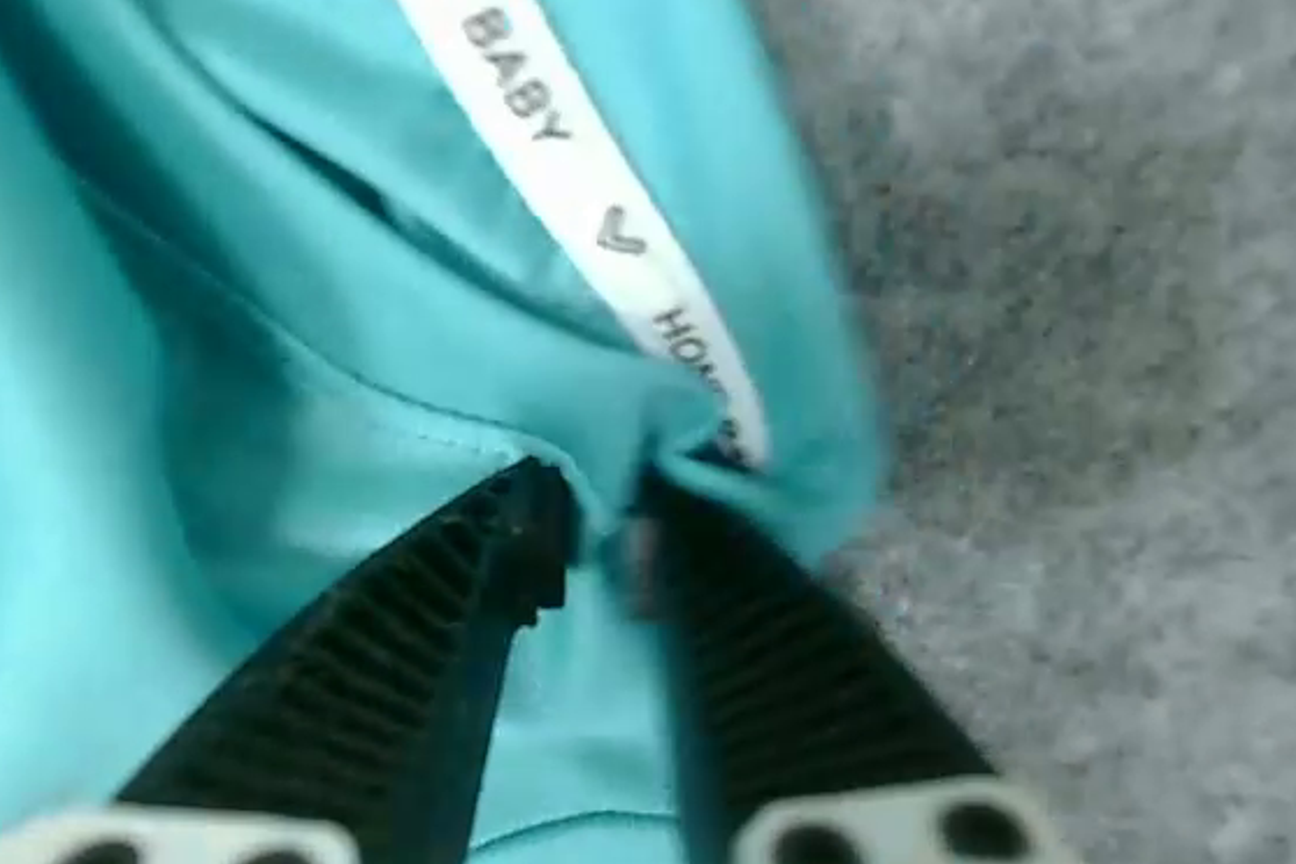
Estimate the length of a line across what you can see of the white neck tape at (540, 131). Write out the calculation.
Actual span ~ 1.1 cm
Edge pixels: (495, 157), (593, 104)
Span in pixels = sqrt((593 - 495)**2 + (157 - 104)**2) = 111 px
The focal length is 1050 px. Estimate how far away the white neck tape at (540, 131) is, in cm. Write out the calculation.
Distance = focal length * actual span / span in pixels = 1050 * 1.1 / 111 = 10.4 cm
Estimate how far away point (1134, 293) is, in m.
0.106
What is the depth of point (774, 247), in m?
0.102
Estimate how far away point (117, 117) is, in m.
0.102
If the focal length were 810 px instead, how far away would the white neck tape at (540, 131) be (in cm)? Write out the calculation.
Distance = focal length * actual span / span in pixels = 810 * 1.1 / 111 = 8.0 cm
